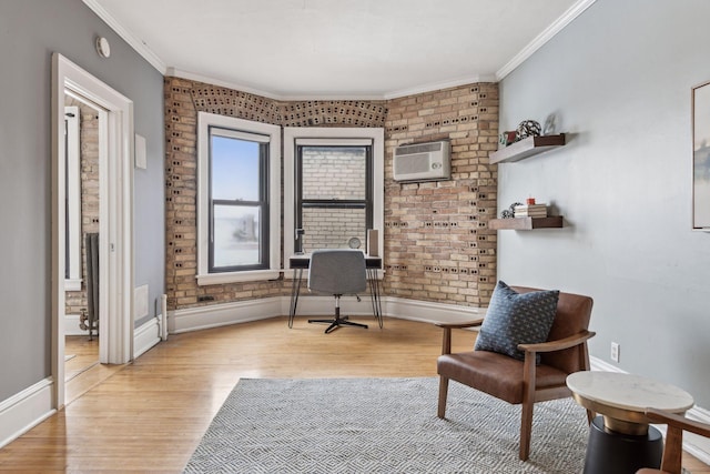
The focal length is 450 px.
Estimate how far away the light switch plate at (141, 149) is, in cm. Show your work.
Endpoints: (140, 135), (140, 169)
Physical size ~ 29.7 cm
Size in pixels = 169 - 135 = 34 px
Distance from the camera = focal length * physical size / size in pixels = 450 * 29.7 / 34 = 393.1 cm
